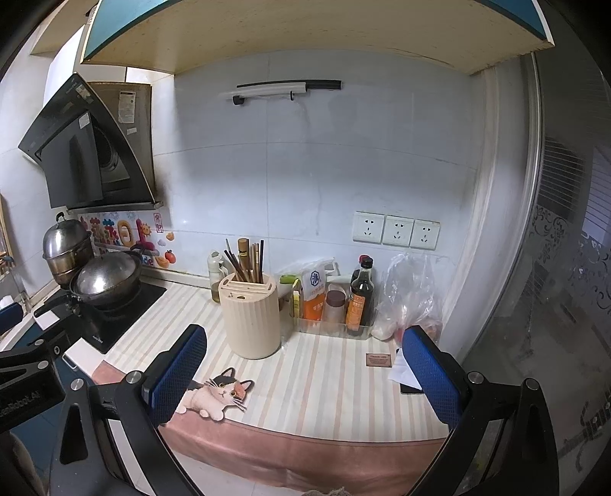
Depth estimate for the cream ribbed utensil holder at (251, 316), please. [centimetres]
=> It's 53.4 centimetres away.
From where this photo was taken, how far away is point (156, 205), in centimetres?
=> 69.1 centimetres or so.
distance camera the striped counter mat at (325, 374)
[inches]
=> It's about 22.2 inches away.
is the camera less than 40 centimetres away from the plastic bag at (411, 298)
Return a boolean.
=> False
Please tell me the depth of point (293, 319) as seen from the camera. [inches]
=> I'd estimate 26.7 inches.
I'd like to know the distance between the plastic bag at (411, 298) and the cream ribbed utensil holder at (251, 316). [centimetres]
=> Looks like 44.3 centimetres.
